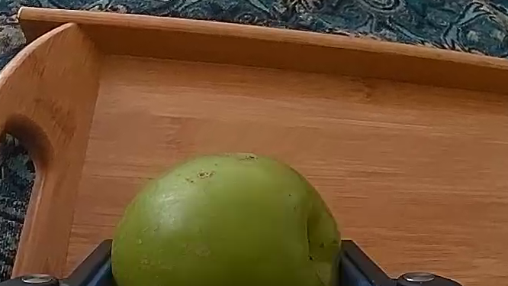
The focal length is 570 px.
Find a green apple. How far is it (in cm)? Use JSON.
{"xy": [227, 250], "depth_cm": 11.6}
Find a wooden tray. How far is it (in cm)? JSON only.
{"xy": [490, 173], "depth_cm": 24.2}
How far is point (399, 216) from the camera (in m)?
0.215
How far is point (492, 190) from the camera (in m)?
0.233
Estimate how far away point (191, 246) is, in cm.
11.6
